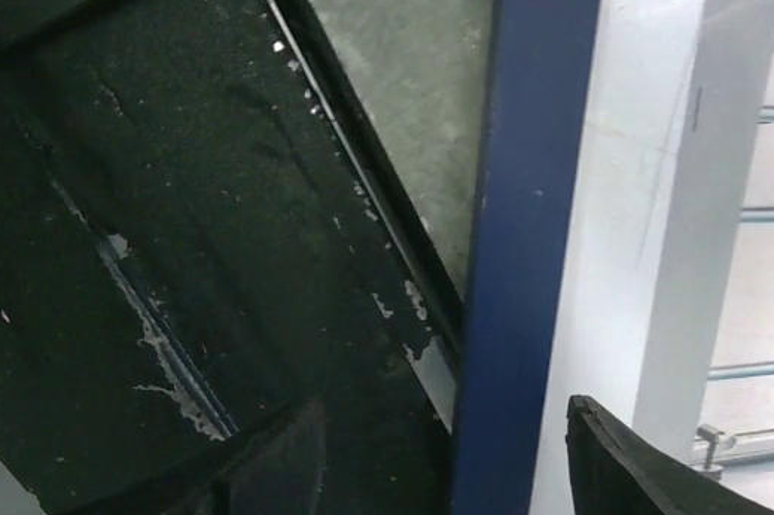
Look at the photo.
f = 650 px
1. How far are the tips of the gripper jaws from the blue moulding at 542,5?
about 9.2 cm
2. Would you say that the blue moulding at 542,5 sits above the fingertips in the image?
yes
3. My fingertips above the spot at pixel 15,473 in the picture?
yes
